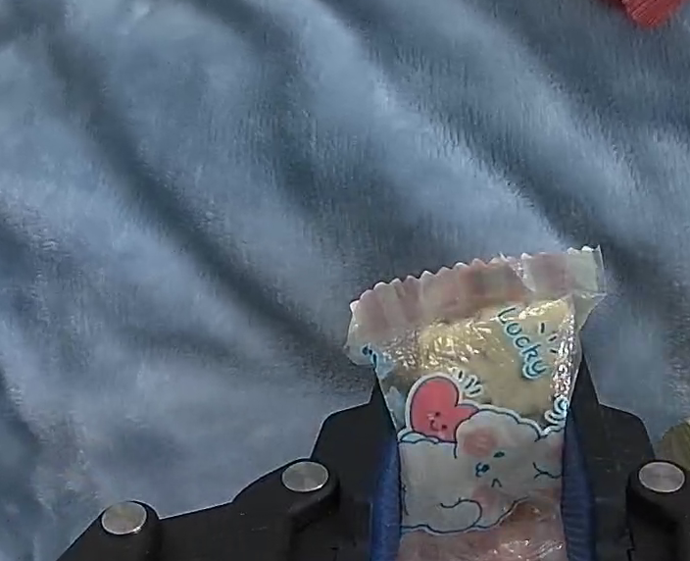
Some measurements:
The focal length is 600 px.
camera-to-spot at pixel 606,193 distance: 12.6 centimeters
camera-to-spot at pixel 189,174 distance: 14.3 centimeters
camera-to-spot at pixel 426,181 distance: 13.2 centimeters
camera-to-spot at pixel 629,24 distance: 13.1 centimeters
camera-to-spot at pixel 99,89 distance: 15.5 centimeters
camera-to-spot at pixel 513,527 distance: 9.5 centimeters
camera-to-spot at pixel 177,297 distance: 13.7 centimeters
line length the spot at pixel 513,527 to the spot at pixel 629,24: 12.3 centimeters
